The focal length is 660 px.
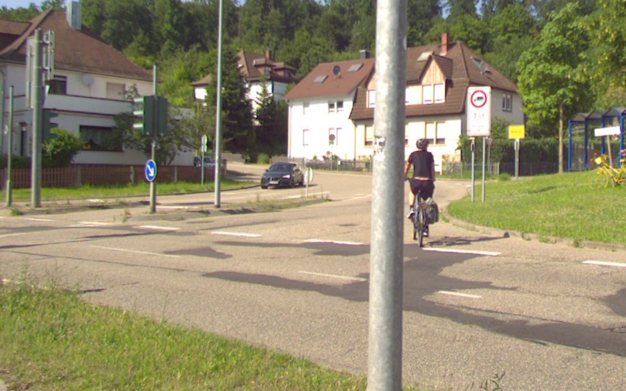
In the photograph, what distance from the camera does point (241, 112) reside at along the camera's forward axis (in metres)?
75.5

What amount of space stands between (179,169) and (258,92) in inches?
1596

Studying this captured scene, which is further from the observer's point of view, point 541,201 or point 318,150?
point 318,150

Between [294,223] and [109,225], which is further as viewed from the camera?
[109,225]

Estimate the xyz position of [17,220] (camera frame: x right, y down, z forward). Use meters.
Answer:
(-8.95, 0.70, 21.60)

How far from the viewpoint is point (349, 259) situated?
33.0ft

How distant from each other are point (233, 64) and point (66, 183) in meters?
41.8

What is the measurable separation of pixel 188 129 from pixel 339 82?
23339mm

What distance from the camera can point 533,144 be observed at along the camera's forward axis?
48.8m

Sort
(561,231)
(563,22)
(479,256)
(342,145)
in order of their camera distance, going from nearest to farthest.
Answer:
(479,256) → (561,231) → (563,22) → (342,145)

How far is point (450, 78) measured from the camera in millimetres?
52682

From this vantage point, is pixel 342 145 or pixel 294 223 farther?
pixel 342 145

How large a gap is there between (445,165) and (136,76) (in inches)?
922

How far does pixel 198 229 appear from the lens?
16024 millimetres

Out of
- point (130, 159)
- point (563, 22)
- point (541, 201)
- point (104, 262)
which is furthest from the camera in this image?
point (130, 159)

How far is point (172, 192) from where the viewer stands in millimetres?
35508

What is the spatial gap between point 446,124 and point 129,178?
25.6m

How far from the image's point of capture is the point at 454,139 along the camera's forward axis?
51794mm

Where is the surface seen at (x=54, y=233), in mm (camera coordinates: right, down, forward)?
(-5922, 839, 16250)

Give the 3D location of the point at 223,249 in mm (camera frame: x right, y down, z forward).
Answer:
(-1562, 929, 12184)

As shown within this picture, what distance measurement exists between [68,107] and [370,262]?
114 feet

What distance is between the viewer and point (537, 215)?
14.0 metres

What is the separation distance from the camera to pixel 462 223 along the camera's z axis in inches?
604
